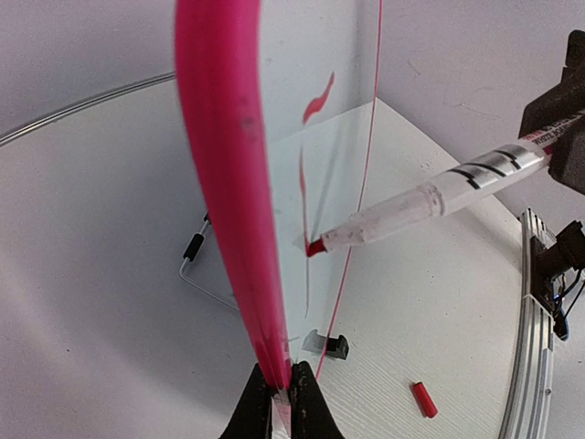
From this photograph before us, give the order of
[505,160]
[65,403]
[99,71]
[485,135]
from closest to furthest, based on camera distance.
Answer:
[505,160]
[65,403]
[99,71]
[485,135]

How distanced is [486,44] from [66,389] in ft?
2.82

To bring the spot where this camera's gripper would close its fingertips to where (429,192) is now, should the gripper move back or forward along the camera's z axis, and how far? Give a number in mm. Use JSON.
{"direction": "back", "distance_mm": 25}

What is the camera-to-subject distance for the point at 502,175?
0.214 feet

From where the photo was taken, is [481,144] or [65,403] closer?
[65,403]

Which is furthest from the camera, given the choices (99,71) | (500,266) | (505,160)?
(500,266)

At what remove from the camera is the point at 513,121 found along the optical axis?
0.55m

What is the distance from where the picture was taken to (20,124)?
322 millimetres

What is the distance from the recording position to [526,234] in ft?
1.87

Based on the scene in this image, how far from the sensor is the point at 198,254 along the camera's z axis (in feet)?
0.98

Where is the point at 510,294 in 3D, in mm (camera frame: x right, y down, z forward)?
(392, 141, 430)

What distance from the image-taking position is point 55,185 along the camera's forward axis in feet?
0.92

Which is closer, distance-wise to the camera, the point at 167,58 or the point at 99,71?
the point at 99,71

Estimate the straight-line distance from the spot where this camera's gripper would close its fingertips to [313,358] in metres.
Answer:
0.19

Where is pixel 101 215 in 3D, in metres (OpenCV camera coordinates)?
(-0.188, 0.002, 0.284)

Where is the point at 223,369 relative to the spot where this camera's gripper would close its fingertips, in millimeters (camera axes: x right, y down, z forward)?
(-52, 79, 143)

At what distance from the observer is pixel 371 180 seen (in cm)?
47.2

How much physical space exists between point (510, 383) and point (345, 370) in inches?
10.99

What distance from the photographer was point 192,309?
10.27 inches

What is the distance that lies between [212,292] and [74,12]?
1.298 feet

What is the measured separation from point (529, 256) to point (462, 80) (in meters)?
0.41

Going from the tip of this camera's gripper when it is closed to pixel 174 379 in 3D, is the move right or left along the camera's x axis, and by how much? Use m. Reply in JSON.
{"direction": "left", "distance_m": 0.090}

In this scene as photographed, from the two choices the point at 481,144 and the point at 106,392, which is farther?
the point at 481,144

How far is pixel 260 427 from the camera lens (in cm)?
6.0

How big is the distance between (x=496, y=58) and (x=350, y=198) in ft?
1.62

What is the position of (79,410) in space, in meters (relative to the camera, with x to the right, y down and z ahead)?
(-0.159, 0.152, 0.171)

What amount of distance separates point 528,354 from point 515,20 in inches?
25.22
